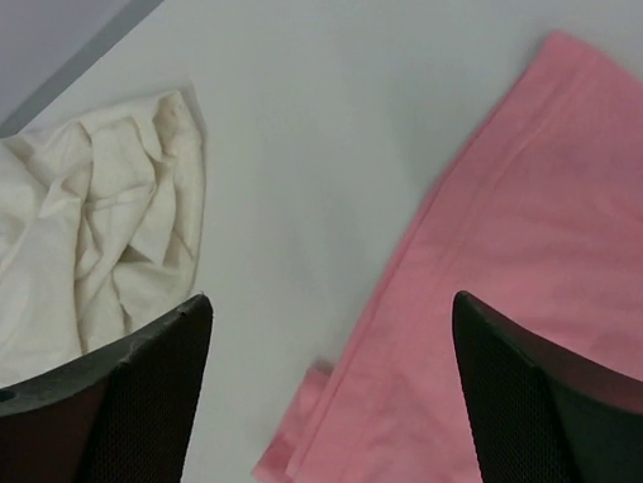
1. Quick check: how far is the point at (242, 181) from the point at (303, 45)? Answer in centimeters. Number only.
9.1
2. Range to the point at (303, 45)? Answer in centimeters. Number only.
28.8
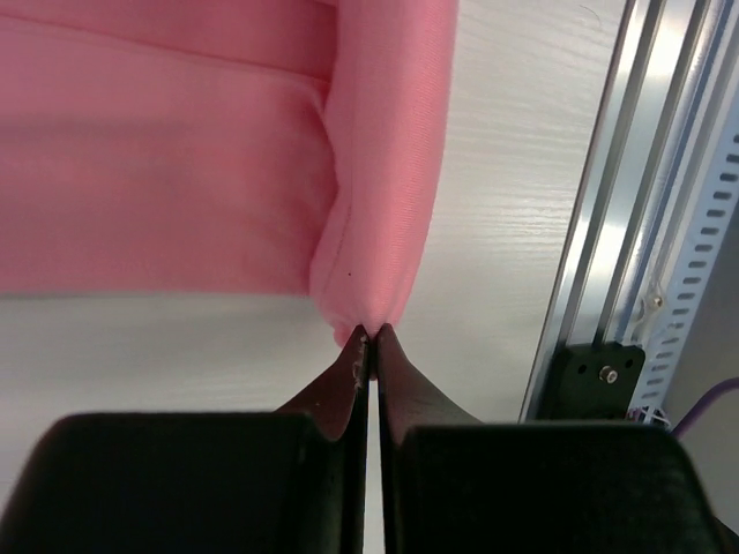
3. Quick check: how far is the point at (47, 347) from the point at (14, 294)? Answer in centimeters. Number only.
2.3
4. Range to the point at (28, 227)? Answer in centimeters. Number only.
14.7
